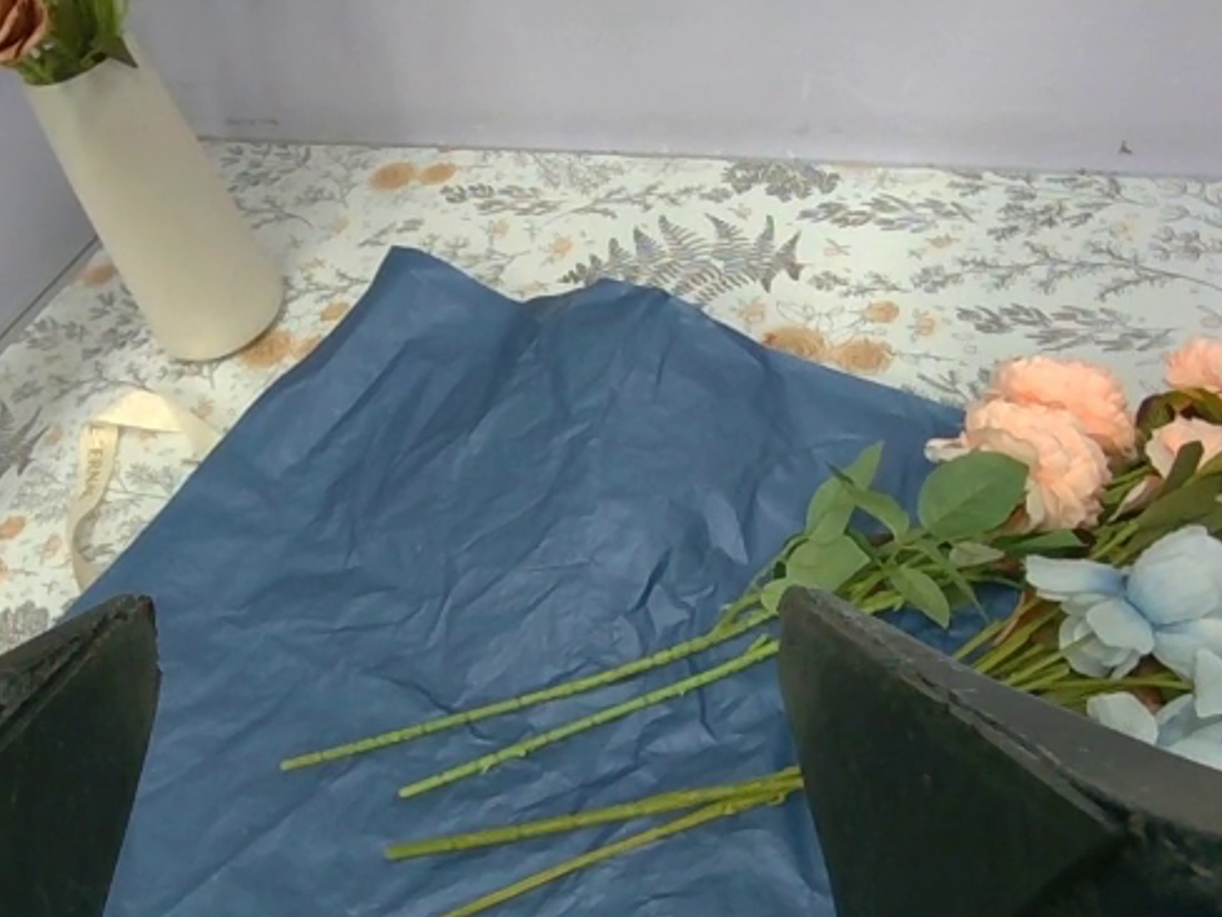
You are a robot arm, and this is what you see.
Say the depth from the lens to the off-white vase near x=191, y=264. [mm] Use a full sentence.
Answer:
The off-white vase near x=191, y=264 has a depth from the camera of 712 millimeters.
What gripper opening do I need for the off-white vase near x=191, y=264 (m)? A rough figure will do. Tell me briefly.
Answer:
Measured across, the off-white vase near x=191, y=264 comes to 0.09 meters.
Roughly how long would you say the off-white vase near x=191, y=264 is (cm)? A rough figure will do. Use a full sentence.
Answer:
Based on the photo, the length of the off-white vase near x=191, y=264 is estimated at 21 centimeters.
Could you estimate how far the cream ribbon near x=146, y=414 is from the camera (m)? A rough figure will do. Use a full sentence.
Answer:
The cream ribbon near x=146, y=414 is at a depth of 0.74 meters.
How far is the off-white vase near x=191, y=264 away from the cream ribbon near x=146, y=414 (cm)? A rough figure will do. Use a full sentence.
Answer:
The off-white vase near x=191, y=264 and the cream ribbon near x=146, y=414 sit about 11 centimeters from each other.
